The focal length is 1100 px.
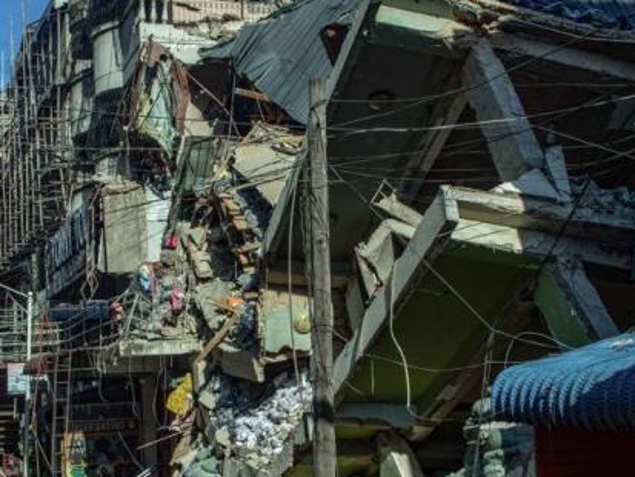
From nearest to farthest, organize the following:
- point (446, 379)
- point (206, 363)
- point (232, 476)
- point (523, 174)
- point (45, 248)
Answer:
point (523, 174)
point (446, 379)
point (232, 476)
point (206, 363)
point (45, 248)

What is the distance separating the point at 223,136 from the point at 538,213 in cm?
1437

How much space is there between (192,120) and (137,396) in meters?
8.06

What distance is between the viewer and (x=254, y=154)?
23168 mm

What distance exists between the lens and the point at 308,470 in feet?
54.1

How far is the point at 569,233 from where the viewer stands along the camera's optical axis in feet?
41.1

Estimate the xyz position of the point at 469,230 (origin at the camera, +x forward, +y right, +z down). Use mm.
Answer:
(12234, 1679, -92)

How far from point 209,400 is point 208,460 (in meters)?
1.92

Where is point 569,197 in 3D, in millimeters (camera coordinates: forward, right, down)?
(12808, 2903, -467)

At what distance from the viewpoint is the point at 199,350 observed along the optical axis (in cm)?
2350

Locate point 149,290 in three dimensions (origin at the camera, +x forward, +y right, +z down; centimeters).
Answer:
(2548, -389, 119)

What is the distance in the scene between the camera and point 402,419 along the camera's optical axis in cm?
1607

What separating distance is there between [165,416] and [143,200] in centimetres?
603

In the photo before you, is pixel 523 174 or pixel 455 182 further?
pixel 455 182

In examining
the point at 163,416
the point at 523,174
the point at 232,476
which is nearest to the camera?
the point at 523,174

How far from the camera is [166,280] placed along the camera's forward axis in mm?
25221

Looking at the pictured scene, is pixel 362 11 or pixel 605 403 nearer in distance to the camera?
pixel 605 403

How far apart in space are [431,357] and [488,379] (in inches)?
47.5

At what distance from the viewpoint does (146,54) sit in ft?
101

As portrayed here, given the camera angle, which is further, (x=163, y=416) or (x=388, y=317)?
(x=163, y=416)

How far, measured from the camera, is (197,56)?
30.1 m

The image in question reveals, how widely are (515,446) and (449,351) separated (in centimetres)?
249

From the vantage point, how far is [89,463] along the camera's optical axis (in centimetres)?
3021
